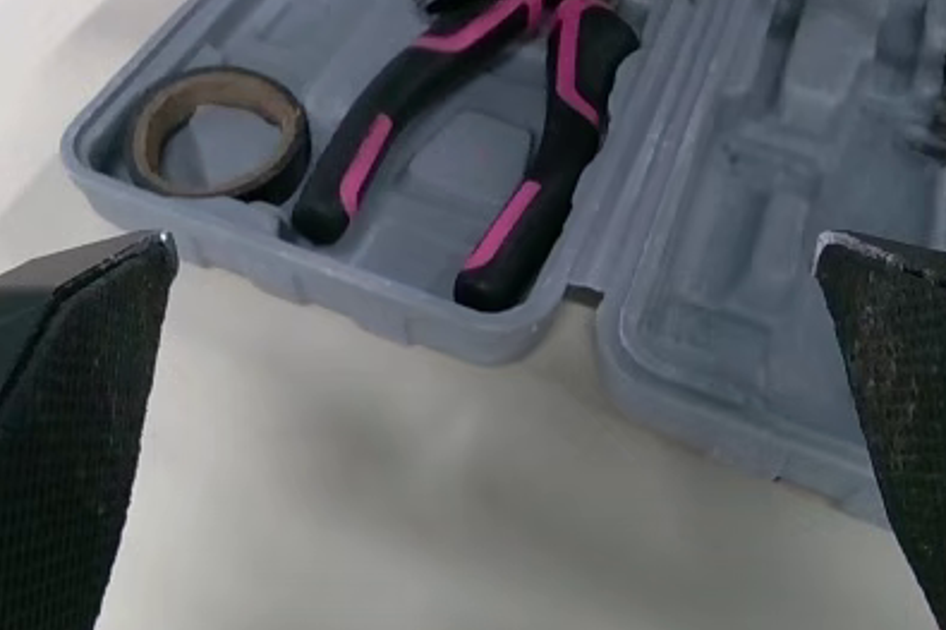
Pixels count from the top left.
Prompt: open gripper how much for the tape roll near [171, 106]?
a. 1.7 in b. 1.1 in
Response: a

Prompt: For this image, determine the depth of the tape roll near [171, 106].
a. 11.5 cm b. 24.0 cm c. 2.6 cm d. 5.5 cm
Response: b

